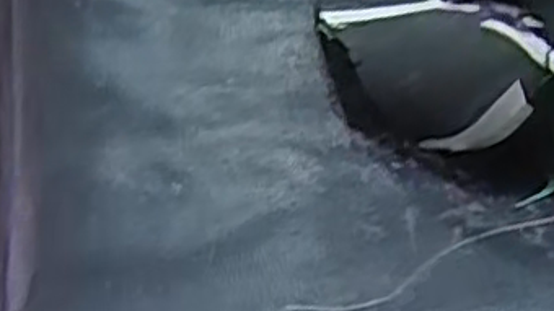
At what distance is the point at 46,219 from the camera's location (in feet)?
1.22

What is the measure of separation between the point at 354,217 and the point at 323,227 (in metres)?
0.01

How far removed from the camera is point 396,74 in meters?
0.43

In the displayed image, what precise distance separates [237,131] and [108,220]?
77 mm

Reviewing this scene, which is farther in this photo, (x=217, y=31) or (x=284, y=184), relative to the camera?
(x=217, y=31)

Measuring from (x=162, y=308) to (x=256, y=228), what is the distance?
0.193 ft

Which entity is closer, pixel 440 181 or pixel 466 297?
pixel 466 297

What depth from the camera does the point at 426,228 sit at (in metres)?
0.37

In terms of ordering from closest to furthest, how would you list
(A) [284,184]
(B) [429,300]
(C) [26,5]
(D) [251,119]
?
(B) [429,300]
(A) [284,184]
(D) [251,119]
(C) [26,5]

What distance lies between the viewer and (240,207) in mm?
380

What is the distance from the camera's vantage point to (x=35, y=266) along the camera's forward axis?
13.84 inches

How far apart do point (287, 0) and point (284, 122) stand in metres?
0.14

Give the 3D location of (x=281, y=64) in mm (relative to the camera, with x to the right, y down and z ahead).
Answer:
(2, -46, 480)

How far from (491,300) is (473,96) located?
93mm

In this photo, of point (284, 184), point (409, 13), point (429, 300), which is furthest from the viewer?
point (409, 13)

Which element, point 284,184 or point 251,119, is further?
point 251,119

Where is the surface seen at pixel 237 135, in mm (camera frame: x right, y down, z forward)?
(-17, -9, 420)

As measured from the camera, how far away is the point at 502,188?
1.293ft

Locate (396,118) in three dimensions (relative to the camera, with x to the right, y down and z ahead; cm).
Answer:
(5.3, -1.7, 42.6)

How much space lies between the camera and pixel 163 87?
1.465 ft

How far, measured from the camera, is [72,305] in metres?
0.33

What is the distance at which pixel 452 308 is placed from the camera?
0.33m
